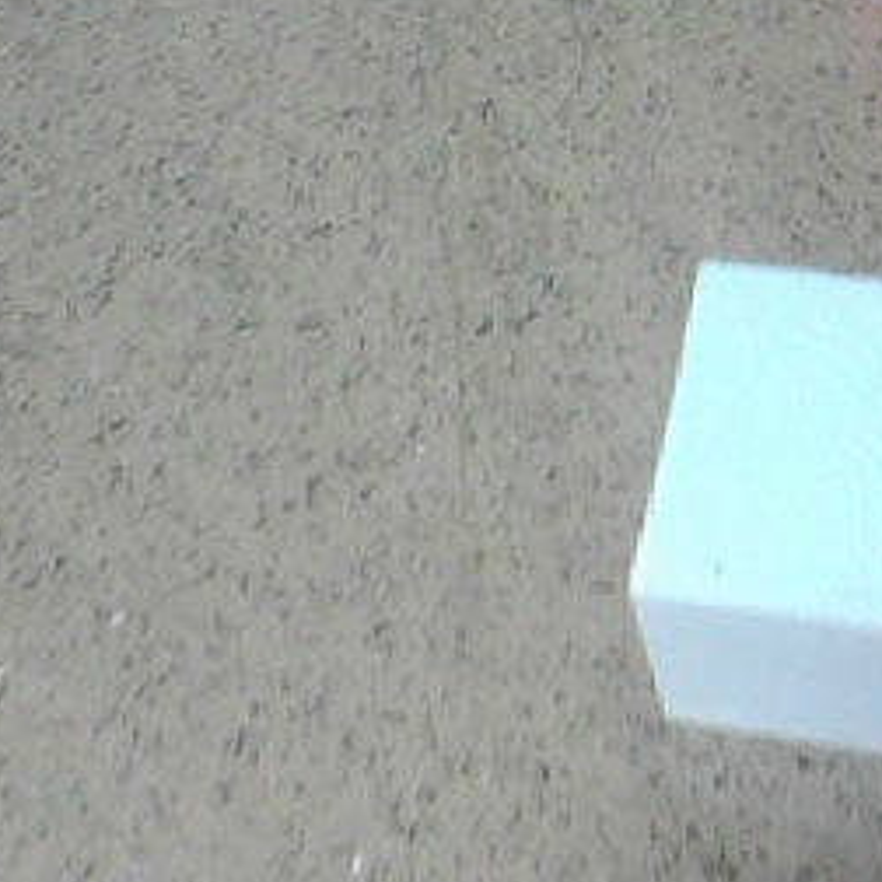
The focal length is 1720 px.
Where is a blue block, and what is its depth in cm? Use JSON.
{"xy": [831, 558], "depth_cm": 26.1}
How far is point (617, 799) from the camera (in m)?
0.313
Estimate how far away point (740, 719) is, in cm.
30.8
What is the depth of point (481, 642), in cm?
32.8
